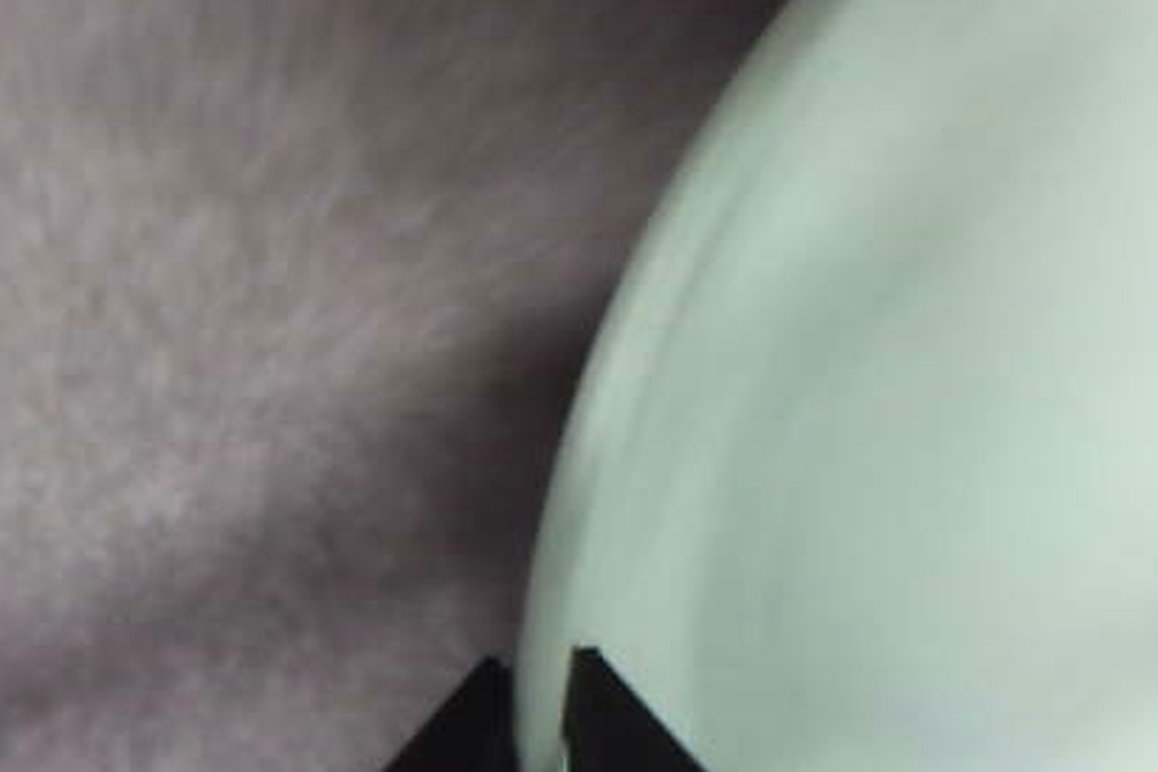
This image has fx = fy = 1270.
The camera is 5.1 inches above the work surface.
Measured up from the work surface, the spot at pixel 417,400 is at 0.0 inches.
